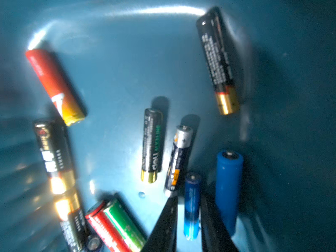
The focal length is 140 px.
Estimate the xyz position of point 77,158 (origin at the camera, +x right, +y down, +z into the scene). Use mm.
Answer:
(-63, 21, 107)

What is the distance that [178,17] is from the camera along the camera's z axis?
2.70 inches

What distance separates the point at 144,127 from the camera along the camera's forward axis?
0.08m

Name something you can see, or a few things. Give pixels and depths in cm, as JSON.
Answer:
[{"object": "slim blue battery", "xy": [192, 209], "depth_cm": 8.6}]

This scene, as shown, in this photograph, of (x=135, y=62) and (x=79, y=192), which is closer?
(x=135, y=62)

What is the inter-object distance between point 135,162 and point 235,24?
0.301ft

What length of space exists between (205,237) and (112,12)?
117mm

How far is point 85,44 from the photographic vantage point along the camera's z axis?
3.25 inches

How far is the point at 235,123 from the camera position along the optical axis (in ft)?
0.25

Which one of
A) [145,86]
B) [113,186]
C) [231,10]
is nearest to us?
[231,10]

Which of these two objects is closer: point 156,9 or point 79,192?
point 156,9

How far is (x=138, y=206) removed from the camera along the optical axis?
0.351 feet

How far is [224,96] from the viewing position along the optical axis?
69 millimetres

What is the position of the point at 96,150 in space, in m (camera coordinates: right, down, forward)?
(-0.047, 0.015, 0.101)

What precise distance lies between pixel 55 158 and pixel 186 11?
111 mm

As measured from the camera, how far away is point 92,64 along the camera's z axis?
85mm

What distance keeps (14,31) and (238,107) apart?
12.3 centimetres

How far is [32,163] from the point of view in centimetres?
10.3
